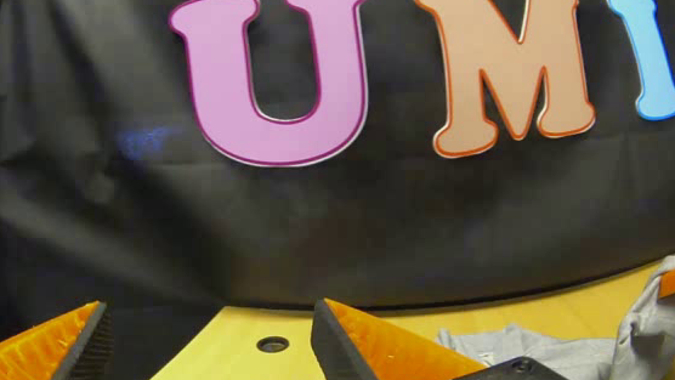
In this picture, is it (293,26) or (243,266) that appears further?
(243,266)

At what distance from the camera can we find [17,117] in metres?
0.502

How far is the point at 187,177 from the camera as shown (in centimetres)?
59.0

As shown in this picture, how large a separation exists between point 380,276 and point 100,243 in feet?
1.615

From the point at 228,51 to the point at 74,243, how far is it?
46.9cm

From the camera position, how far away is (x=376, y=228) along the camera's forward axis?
618 mm

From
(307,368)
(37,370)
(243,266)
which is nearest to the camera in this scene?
(37,370)

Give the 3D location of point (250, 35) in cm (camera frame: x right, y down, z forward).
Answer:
(-12.3, -26.8, 54.1)

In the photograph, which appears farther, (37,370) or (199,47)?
(199,47)

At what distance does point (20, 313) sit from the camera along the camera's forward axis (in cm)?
52.0

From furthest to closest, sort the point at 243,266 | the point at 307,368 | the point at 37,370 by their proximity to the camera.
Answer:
the point at 243,266
the point at 307,368
the point at 37,370

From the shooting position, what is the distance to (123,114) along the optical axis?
0.555 meters

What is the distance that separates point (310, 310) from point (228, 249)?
0.198 meters

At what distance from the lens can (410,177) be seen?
59.4 cm

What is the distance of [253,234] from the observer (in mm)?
622

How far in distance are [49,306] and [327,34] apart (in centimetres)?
72.6

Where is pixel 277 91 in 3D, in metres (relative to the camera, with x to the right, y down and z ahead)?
(-0.087, -0.168, 0.564)

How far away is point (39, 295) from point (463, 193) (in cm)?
76.3

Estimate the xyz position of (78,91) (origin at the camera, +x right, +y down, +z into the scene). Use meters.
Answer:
(-0.437, -0.186, 0.534)

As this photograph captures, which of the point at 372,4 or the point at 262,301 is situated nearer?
the point at 372,4

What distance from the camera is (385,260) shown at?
0.634 m

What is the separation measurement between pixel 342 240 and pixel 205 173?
25.4 cm

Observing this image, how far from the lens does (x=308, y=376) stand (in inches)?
19.21
